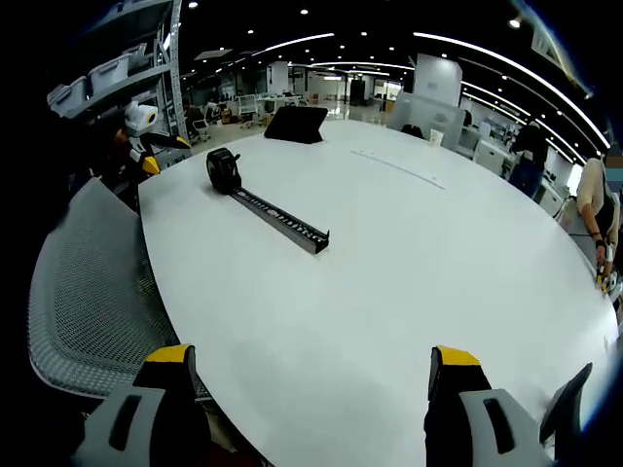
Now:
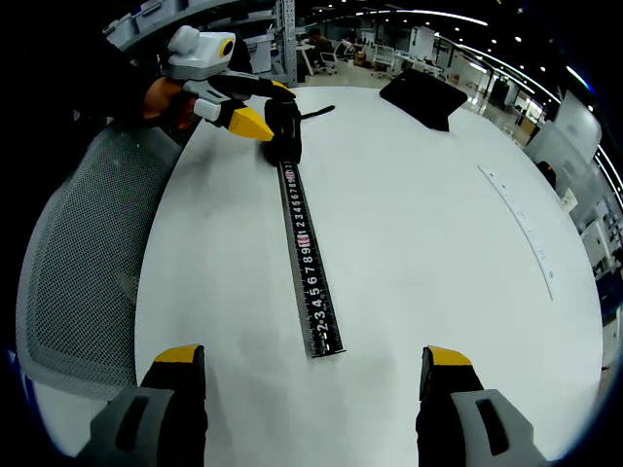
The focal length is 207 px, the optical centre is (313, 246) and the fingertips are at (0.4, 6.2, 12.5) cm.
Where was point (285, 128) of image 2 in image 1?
[226, 168]
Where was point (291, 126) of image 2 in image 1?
[232, 165]
